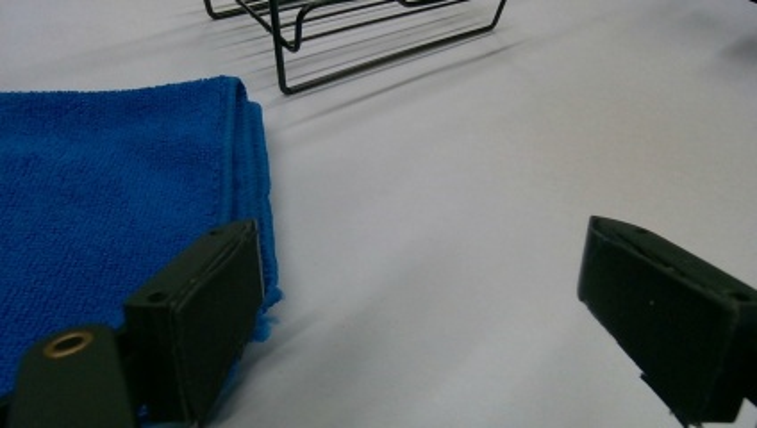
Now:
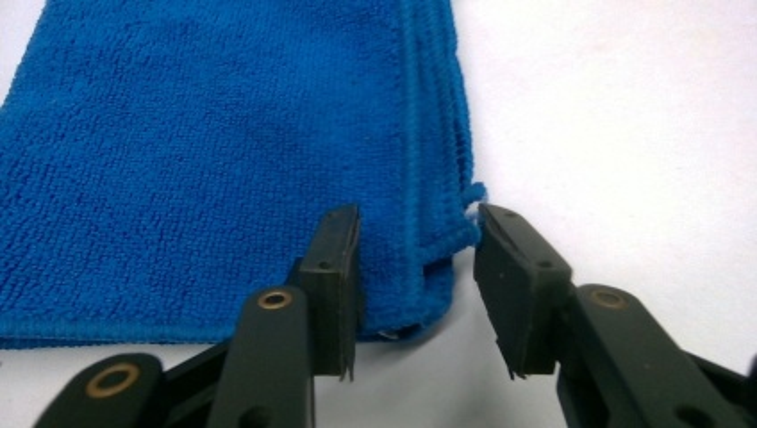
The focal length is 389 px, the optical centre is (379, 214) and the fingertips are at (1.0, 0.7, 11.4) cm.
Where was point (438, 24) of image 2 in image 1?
[254, 172]
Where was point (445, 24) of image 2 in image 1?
[261, 173]
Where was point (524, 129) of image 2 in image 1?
[322, 253]
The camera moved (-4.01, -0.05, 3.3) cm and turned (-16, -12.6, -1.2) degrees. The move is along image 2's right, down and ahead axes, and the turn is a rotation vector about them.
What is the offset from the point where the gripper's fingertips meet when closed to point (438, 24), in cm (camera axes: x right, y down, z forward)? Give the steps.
Match in image 1: (254, 172)
Lens distortion: small
Without the rotation = (254, 172) rotated by (16, 12.6, 1.2) degrees = (341, 58)
Disparity in x = 341 - 438 = -97 px
Pixels from centre = 341 - 379 = -38 px
Depth = (focal length · move right - pixels from centre · move ahead) / disparity = (389 · (-4.01) - (-38) · 3.3) / (-97) = (-1559.89 - (-125.4)) / (-97) = -1434.49 / (-97) = 14.8 cm
Right of the camera = (x - centre x) · depth / focal length = (438 - 379) · 14.8 / 389 = 2.2 cm
Down from the camera = (y - centre y) · depth / focal length = (24 - 214) · 14.8 / 389 = -7.2 cm
Offset = (right, down, depth) - fingertips = (2.2, -7.2, 14.8) - (1.0, 0.7, 11.4) = (1.2, -7.9, 3.4) cm
Between the fingers? no
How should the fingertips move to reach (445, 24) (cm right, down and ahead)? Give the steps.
Match in image 1: (261, 173)
Lens distortion: small
Without the rotation = (261, 173) rotated by (16, 12.6, 1.2) degrees = (347, 59)
Disparity in x = 347 - 445 = -98 px
Pixels from centre = 347 - 379 = -32 px
Depth = (focal length · move right - pixels from centre · move ahead) / disparity = (389 · (-4.01) - (-32) · 3.3) / (-98) = (-1559.89 - (-105.6)) / (-98) = -1454.29 / (-98) = 14.8 cm
Right of the camera = (x - centre x) · depth / focal length = (445 - 379) · 14.8 / 389 = 2.5 cm
Down from the camera = (y - centre y) · depth / focal length = (24 - 214) · 14.8 / 389 = -7.2 cm
Offset = (right, down, depth) - fingertips = (2.5, -7.2, 14.8) - (1.0, 0.7, 11.4) = (1.5, -7.9, 3.4) cm
Between the fingers? no
